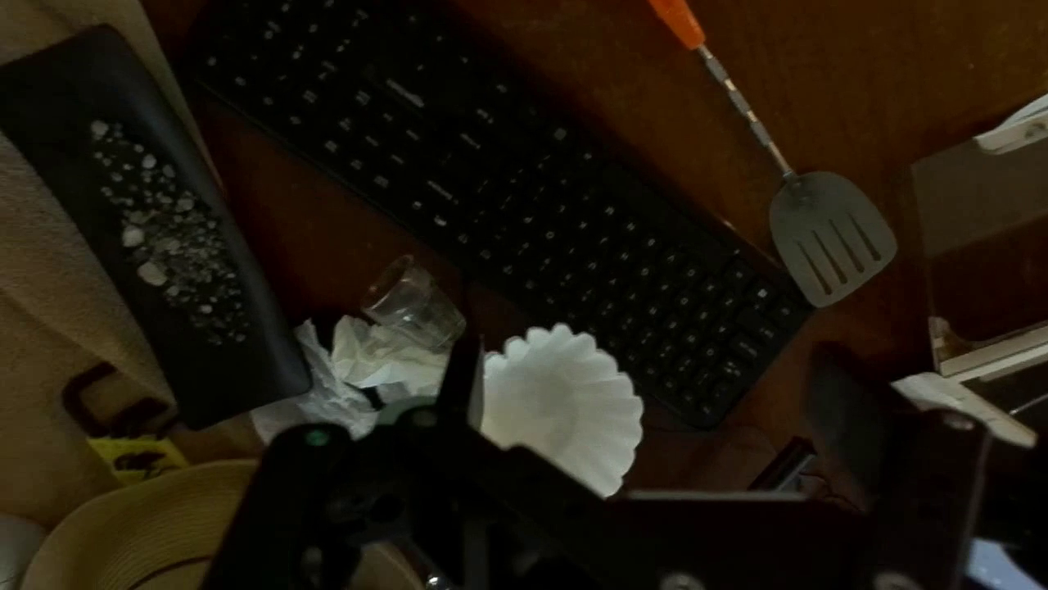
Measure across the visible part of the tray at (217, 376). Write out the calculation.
True size ≈ 9.7 cm
Edge pixels: (100, 262), (217, 188)
Size in the image = √((217 - 100)² + (262 - 188)²) = 138 px
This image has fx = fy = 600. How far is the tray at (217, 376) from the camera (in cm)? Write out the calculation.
Depth = focal length × true size / size in the image = 600 × 9.7 / 138 = 42.2 cm
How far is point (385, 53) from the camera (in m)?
0.38
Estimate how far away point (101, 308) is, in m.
0.43
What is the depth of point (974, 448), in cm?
10.6
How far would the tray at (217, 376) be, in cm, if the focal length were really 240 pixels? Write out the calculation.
Depth = focal length × true size / size in the image = 240 × 9.7 / 138 = 16.9 cm
